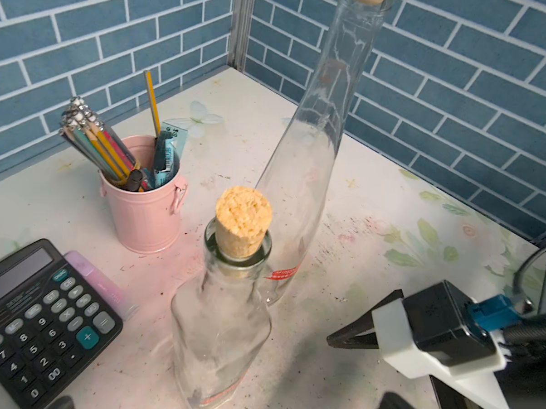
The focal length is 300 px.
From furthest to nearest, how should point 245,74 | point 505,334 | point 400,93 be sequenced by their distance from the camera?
point 245,74 > point 400,93 > point 505,334

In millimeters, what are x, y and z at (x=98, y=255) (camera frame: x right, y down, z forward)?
(-235, 65, 374)

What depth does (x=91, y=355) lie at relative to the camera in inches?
11.46

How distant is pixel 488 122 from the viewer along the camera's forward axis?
1.932 ft

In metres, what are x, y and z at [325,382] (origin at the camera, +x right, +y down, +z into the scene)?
(0.058, 0.194, 0.354)

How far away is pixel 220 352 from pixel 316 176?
14.4 cm

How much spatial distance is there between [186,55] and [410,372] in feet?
2.170

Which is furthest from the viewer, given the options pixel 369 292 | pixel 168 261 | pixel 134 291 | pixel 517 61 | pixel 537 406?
pixel 517 61

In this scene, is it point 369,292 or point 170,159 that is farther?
point 369,292

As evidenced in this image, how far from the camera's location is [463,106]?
1.952ft

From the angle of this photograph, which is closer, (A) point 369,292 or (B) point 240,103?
(A) point 369,292

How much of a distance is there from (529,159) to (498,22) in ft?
0.707

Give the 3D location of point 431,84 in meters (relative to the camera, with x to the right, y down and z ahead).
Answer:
(0.271, -0.194, 0.603)

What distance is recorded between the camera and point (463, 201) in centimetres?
68.0

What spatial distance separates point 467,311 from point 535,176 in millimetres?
548

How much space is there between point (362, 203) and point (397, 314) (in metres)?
0.382

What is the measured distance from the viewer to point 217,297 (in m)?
0.155

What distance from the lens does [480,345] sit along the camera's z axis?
0.165 metres

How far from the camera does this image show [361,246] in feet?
1.628

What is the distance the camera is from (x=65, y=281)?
31.8 centimetres

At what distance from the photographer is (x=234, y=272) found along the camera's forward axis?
0.129m

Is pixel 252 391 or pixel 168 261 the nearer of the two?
pixel 252 391

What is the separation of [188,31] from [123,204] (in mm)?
440
